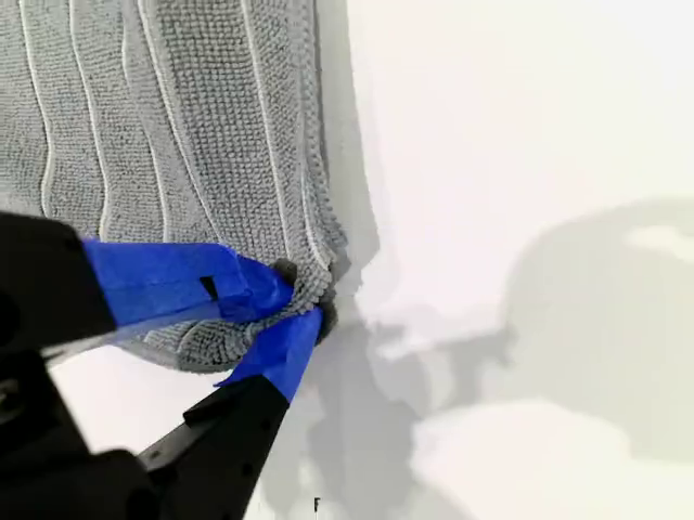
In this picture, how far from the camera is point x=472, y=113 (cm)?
11.7 cm

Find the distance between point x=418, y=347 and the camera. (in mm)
140 mm

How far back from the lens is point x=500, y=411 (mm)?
138 mm

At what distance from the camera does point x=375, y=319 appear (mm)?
141 mm

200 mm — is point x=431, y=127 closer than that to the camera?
yes

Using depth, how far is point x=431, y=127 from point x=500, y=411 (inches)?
3.2 in

